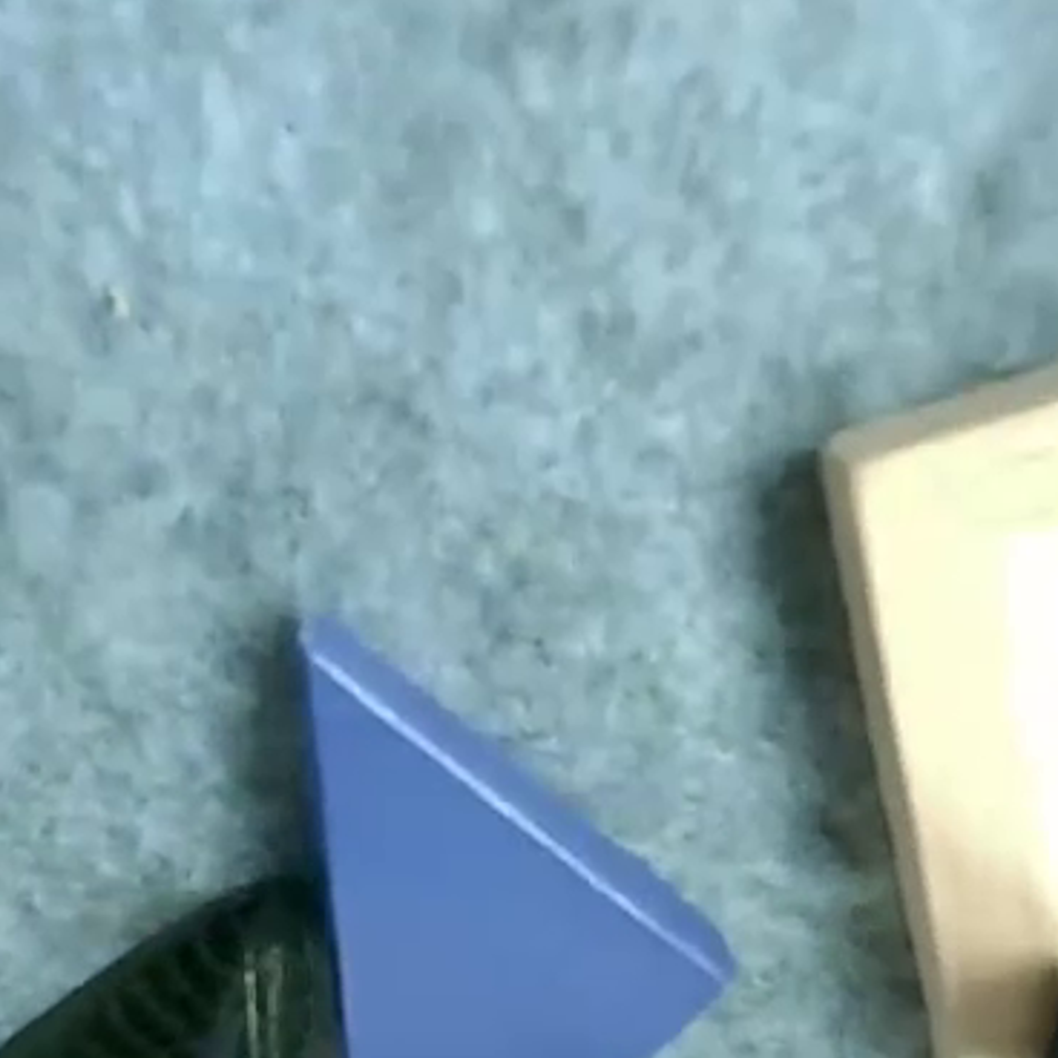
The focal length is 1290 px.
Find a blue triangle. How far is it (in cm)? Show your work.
Pixel: (472, 941)
Edge pixels: (335, 952), (698, 911)
Span in pixels = sqrt((698 - 335)^2 + (952 - 911)^2) = 365 px
True span: about 3.1 cm
Distance = focal length * true span / span in pixels = 1290 * 3.1 / 365 = 11.0 cm
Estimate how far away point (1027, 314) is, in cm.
9.5
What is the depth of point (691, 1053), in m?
0.122
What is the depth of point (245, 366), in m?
0.097
